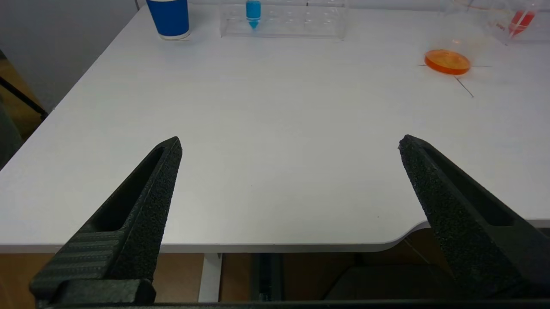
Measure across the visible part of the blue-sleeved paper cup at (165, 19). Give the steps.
Physical span ≈ 6.0 cm
Edges: (153, 19), (188, 19)
Span in the image = 188 - 153 = 35 px
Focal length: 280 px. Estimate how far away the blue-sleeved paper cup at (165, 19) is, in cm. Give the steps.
Distance = focal length × physical span / span in the image = 280 × 6.0 / 35 = 48.0 cm
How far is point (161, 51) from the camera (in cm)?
48.5
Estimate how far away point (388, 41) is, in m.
0.54
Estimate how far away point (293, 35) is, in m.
0.54
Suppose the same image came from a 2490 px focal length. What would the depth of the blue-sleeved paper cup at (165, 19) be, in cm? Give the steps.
Distance = focal length × physical span / span in the image = 2490 × 6.0 / 35 = 426.9 cm
